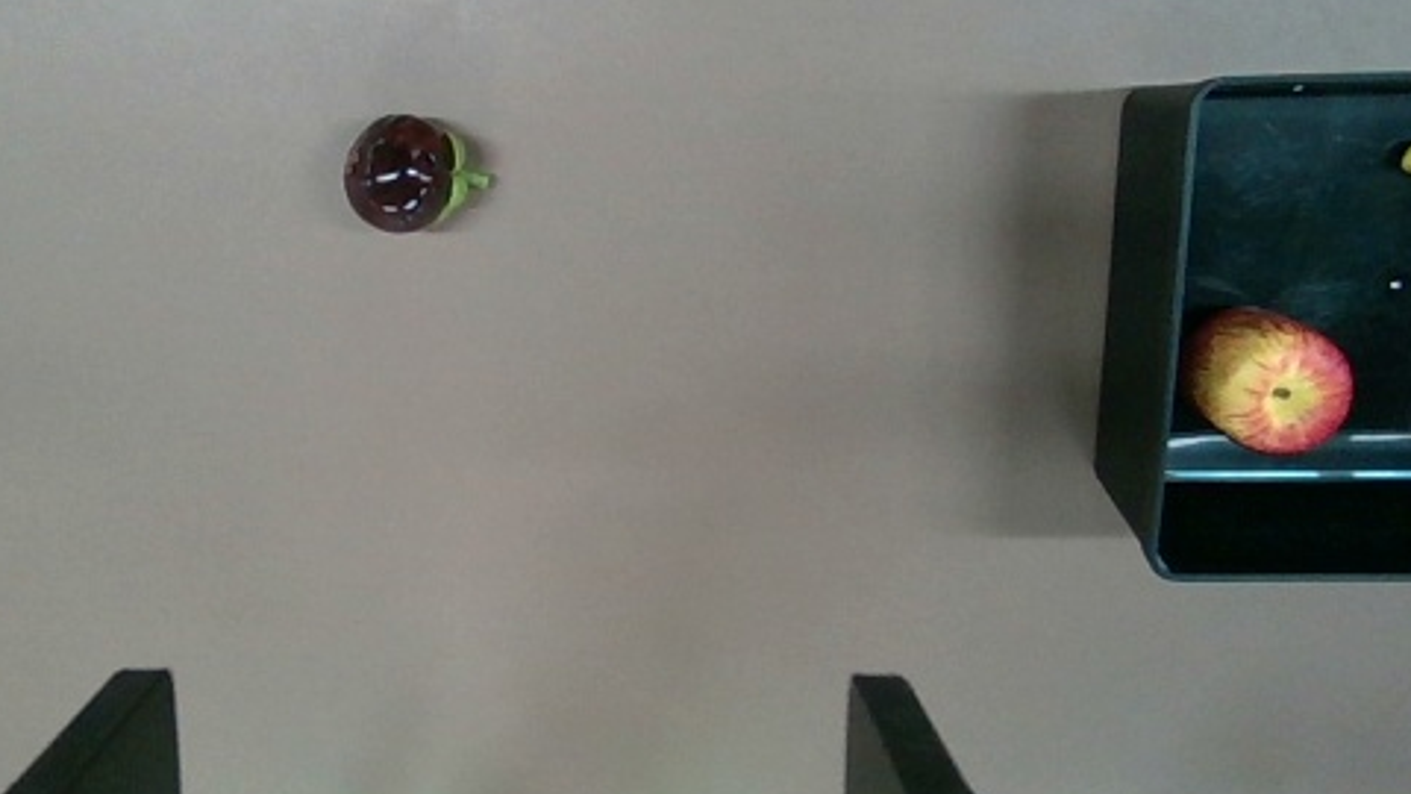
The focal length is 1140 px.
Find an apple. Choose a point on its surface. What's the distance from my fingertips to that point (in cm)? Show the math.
Where the fingertips would meet: pixel (511, 734), depth ≈ 16.4 cm
Apple: pixel (1262, 372), depth ≈ 56.0 cm
Forward = object depth − fingertip depth = 56.0 − 16.4 = 39.6 cm
Right of the fingertips ≈ 34.7 cm
Down from the fingertips ≈ -2.8 cm
Total distance = √(forward² + right² + down²) = √(39.6² + 34.7² + (-2.8)²) = 52.7 cm
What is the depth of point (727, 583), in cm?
67.6
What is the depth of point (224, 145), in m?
0.64
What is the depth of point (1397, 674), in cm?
66.4
